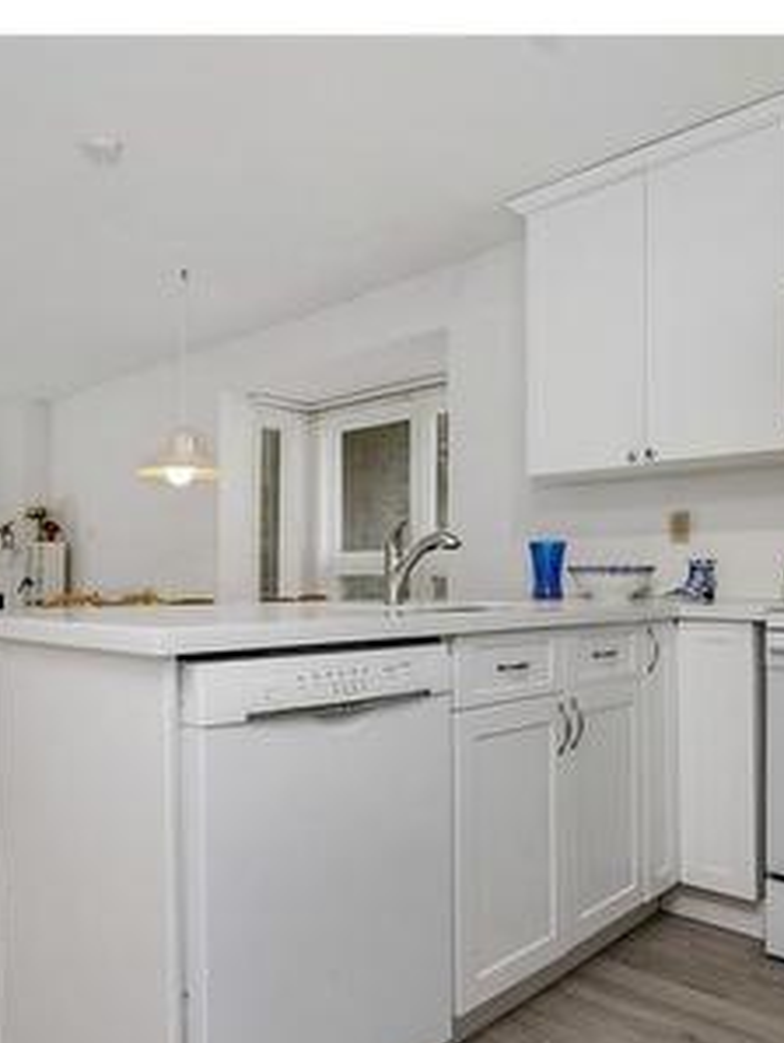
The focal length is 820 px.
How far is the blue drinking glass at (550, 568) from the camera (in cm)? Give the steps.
Edges: (547, 537), (547, 600)
Actual span ≈ 22.1 cm
Apparent span = 600 − 537 = 63 px
Distance from the camera = focal length × actual span ÷ apparent span = 820 × 22.1 ÷ 63 = 287.7 cm
